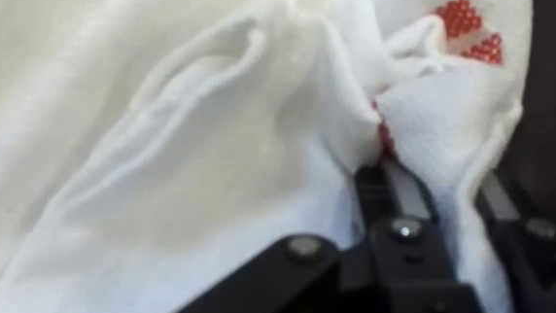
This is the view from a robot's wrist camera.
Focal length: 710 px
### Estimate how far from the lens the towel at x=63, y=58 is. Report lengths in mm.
From where the picture was taken, the towel at x=63, y=58 is about 165mm away.

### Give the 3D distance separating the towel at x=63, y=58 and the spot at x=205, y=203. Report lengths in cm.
Straight-line distance, the towel at x=63, y=58 to the spot at x=205, y=203: 4.7cm.

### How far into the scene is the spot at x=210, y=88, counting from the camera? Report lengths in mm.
The spot at x=210, y=88 sits 163mm from the camera.

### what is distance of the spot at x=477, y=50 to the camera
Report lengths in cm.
The camera sees the spot at x=477, y=50 at a depth of 17.3cm.

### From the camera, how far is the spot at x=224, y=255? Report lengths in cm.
The z-distance from the camera to the spot at x=224, y=255 is 17.2cm.

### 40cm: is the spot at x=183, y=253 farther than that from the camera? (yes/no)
No.

